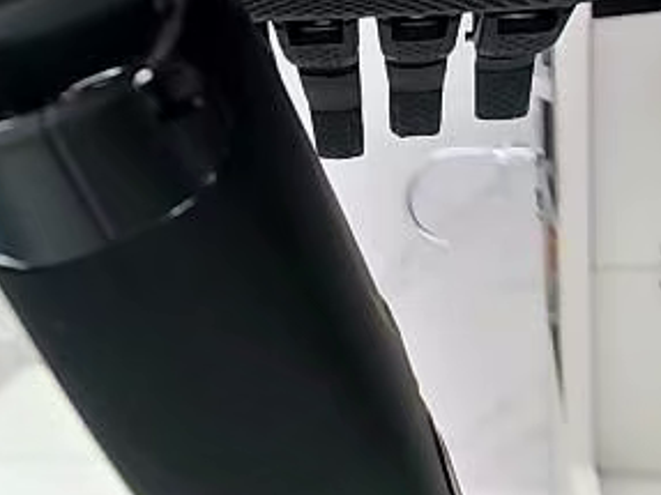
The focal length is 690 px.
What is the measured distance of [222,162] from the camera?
0.07m

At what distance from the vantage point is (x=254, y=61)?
0.230ft

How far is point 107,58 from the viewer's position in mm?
60

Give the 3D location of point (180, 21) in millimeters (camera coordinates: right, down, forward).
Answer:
(-14, -20, 61)

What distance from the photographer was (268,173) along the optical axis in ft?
0.23

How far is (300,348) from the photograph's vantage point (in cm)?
7.8

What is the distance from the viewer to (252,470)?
83mm

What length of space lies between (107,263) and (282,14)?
4.4 centimetres

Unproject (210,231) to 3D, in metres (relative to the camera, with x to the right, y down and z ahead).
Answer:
(-0.012, -0.002, 0.069)

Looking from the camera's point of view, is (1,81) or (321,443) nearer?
(1,81)

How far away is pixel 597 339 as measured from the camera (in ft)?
3.88

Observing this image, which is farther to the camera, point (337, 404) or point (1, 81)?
point (337, 404)

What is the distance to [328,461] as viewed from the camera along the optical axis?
0.09m

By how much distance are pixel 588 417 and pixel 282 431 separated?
1246 millimetres

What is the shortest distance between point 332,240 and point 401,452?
0.03 metres

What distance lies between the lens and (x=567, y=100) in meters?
1.02

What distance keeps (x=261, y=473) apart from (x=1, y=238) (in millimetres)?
40

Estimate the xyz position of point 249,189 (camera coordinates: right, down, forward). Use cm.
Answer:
(-0.8, -0.6, 7.0)
